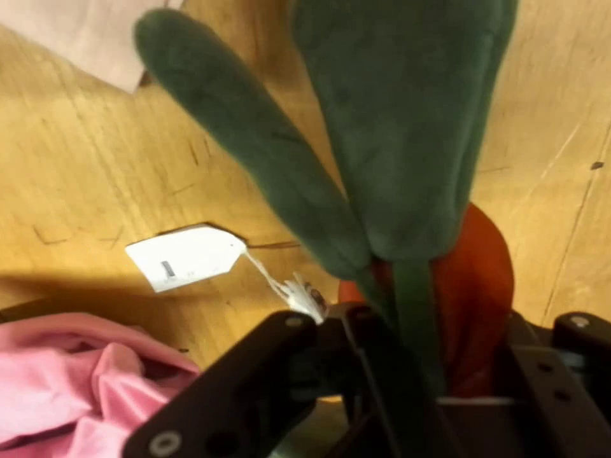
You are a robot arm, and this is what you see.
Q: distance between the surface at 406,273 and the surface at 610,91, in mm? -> About 155 millimetres
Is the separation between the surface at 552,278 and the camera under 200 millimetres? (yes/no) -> No
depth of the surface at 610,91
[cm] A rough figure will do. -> About 20 centimetres
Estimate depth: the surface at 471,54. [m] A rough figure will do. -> About 0.13 metres
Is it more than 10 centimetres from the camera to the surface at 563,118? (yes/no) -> Yes
